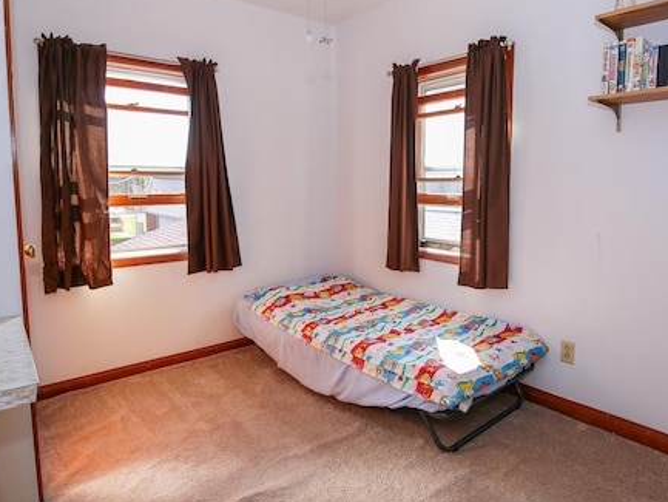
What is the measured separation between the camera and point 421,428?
2.40 m

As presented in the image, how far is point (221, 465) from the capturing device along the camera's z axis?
7.22 ft

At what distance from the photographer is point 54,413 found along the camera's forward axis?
9.06 feet

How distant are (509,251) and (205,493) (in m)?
1.94

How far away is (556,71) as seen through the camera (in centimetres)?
233

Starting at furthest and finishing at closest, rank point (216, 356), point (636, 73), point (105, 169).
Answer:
point (216, 356) → point (105, 169) → point (636, 73)

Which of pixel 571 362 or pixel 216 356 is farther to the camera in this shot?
pixel 216 356

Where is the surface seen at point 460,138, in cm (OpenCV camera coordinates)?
(84, -74, 295)

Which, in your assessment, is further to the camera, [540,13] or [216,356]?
[216,356]

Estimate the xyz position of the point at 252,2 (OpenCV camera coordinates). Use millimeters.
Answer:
(-593, -1837, 3385)

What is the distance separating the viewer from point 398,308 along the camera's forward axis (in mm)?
3149

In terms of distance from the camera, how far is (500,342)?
2450 mm

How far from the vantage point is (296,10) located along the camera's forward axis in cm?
350

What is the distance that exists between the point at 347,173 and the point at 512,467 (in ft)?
8.23

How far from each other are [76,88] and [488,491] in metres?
2.97

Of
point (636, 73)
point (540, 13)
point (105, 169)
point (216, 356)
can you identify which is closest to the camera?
point (636, 73)

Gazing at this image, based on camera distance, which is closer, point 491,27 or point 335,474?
point 335,474

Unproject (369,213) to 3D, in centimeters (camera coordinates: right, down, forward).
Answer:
(30, -30, 368)

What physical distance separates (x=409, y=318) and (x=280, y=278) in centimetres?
130

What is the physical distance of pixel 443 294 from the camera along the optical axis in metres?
3.15

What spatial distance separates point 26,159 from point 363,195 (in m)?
2.18

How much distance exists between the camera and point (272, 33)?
3.53m

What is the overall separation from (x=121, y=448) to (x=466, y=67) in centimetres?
276
